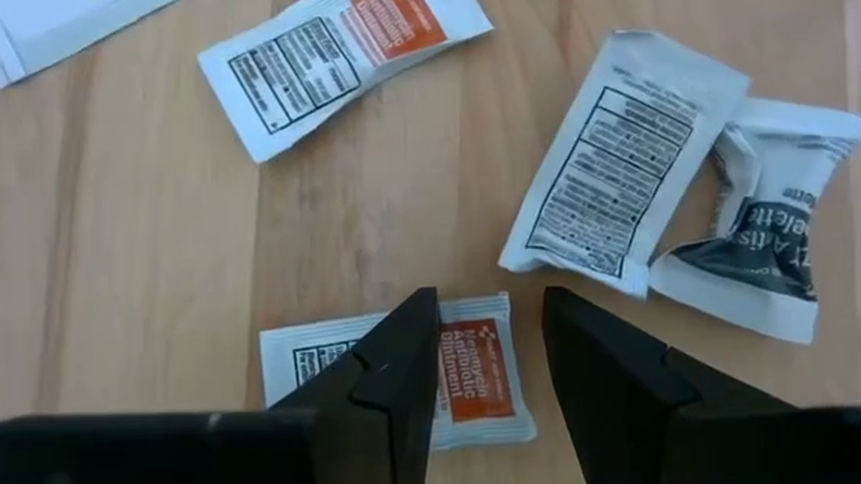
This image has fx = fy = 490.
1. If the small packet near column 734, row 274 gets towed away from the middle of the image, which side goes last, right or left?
left
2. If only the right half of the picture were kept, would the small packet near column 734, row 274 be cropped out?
no
